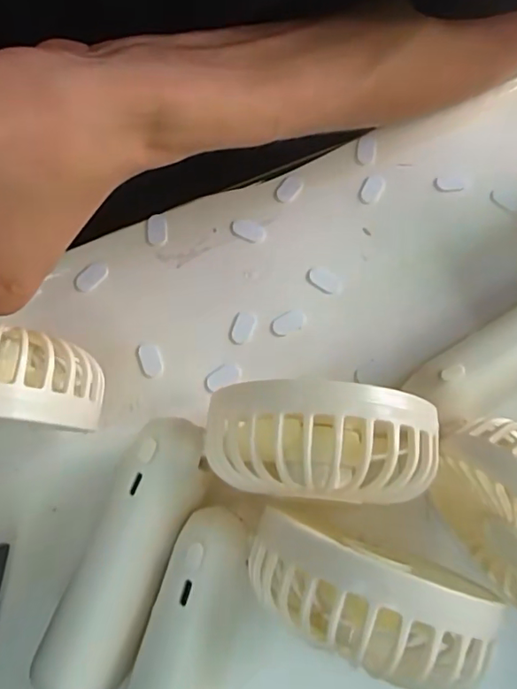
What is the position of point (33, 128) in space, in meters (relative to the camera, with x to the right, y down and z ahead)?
(-0.064, -0.062, 0.143)

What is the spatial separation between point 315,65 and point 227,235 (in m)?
0.10

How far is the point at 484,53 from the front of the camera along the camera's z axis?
9.64 inches

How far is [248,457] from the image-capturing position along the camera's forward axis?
206 mm

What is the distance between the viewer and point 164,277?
270mm

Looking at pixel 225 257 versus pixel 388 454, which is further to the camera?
pixel 225 257

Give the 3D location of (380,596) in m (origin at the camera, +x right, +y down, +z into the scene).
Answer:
(0.036, 0.075, 0.157)

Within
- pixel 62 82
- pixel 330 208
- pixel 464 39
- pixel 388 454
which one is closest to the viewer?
pixel 62 82

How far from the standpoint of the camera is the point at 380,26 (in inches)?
8.59

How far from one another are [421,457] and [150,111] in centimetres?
15.3

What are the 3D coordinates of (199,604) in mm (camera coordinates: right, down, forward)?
(-22, 96, 194)

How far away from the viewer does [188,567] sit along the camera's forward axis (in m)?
0.19

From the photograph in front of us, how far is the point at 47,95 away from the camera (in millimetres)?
145

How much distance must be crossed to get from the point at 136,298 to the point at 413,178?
16.7 cm

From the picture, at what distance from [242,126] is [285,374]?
12.3cm

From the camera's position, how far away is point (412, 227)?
28.3cm

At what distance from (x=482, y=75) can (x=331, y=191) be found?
0.293 ft

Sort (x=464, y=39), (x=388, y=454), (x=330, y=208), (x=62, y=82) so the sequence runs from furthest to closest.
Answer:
(x=330, y=208) > (x=464, y=39) > (x=388, y=454) > (x=62, y=82)

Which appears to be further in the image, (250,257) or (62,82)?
(250,257)

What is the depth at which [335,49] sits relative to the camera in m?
0.21

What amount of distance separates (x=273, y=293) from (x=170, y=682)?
174 mm

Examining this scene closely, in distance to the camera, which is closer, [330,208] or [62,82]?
[62,82]

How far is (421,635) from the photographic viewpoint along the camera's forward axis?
0.506ft
